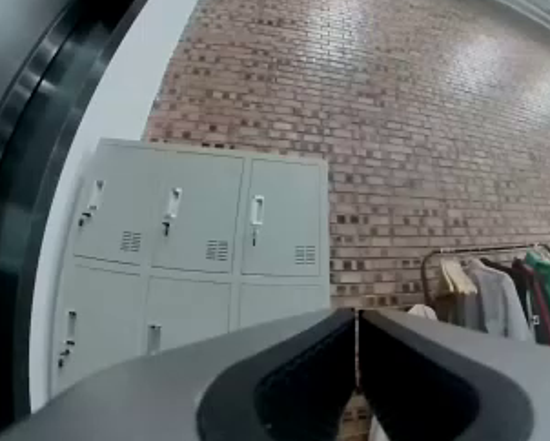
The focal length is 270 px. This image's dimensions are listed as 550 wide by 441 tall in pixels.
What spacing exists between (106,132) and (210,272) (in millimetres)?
817

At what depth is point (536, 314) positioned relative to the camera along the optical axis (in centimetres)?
79.2

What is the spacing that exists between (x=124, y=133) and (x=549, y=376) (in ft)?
5.109

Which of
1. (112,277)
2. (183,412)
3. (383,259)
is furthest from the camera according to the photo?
(383,259)

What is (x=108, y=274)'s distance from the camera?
0.846 metres

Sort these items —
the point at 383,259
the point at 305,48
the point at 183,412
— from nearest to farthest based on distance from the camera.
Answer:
the point at 183,412, the point at 383,259, the point at 305,48

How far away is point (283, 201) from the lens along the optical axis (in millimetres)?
947

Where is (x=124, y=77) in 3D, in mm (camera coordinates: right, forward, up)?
(-749, 1183, 650)

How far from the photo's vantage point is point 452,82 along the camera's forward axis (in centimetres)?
171.0

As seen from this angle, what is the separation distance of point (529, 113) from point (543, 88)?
70.8cm

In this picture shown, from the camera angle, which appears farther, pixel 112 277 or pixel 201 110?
pixel 201 110

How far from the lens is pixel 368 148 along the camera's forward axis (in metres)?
1.501

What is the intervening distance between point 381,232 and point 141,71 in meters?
1.539

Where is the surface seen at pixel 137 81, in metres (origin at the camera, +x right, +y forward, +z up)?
(-0.746, 1.304, 0.692)

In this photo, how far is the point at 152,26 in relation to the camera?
1291 mm

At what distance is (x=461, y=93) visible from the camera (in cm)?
168.0

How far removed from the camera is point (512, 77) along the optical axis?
1806 mm

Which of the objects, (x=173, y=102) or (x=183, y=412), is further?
(x=173, y=102)

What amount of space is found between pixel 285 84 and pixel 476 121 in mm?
1455

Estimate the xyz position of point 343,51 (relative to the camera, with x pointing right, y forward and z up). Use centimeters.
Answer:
(45.7, 172.5, 122.9)

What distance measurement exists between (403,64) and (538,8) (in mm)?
3516

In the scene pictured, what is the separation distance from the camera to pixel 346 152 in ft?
4.885
